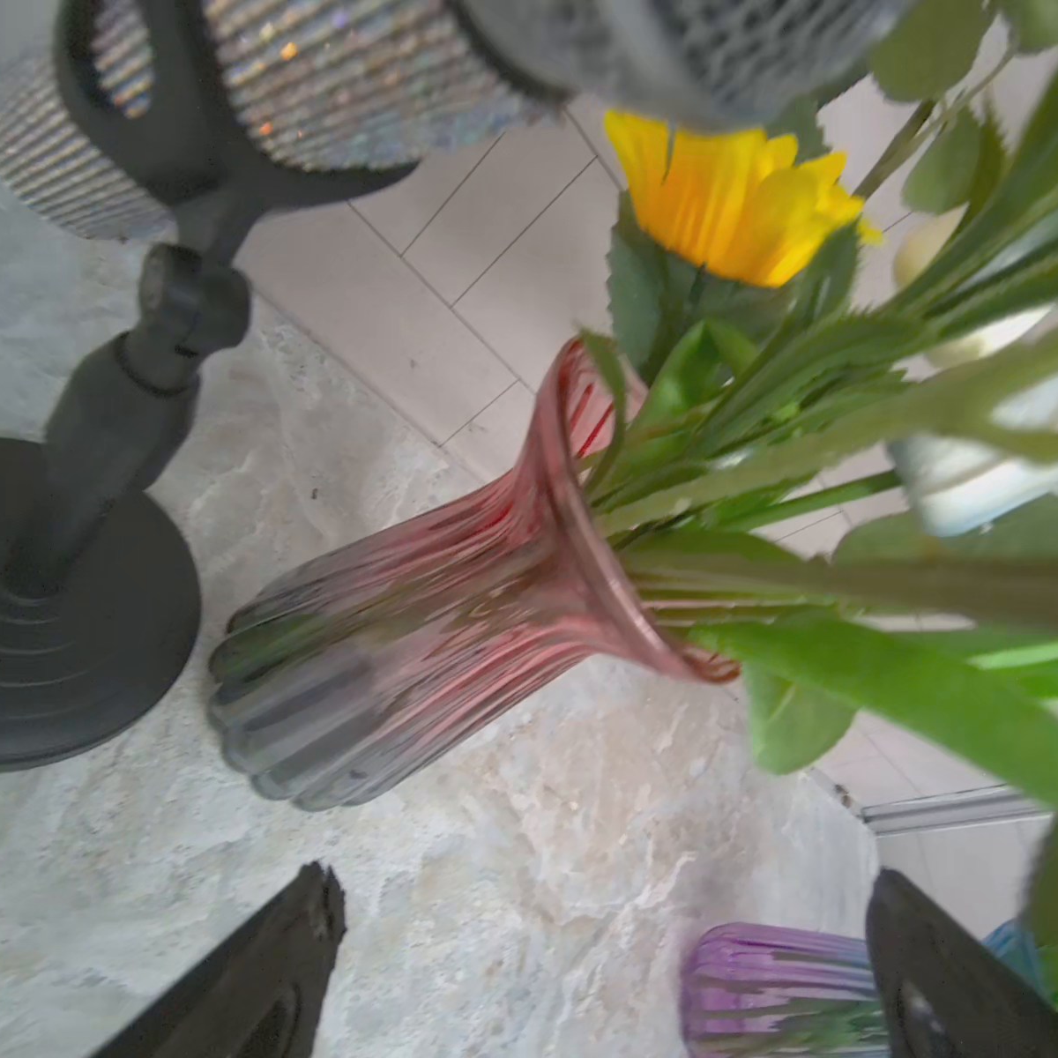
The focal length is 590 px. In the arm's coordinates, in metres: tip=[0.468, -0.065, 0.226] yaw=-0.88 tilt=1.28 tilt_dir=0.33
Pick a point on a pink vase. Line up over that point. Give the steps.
Pink vase: at (388, 648)
Where the gripper would land: (159, 946)
Offset right in the image: about 0.005 m
Offset up in the image: about 0.074 m
Image right, in the arm's axes = (cos(yaw), sin(yaw)) = (cos(-0.88), sin(-0.88)) = (0.637, -0.771)
Image up, in the arm's axes = (-sin(yaw), cos(yaw)) = (0.771, 0.637)
Move = offset right * image right + offset up * image up = 0.005 * (0.637, -0.771) + 0.074 * (0.771, 0.637) = (0.060, 0.043) m
New position = tip + move = (0.468, -0.065) + (0.060, 0.043) = (0.528, -0.022) m
Distance to move = sqrt(0.060^2 + 0.043^2) = 0.074 m
Lined up already (within 0.02 m)? 0.074 >= 0.02, so no
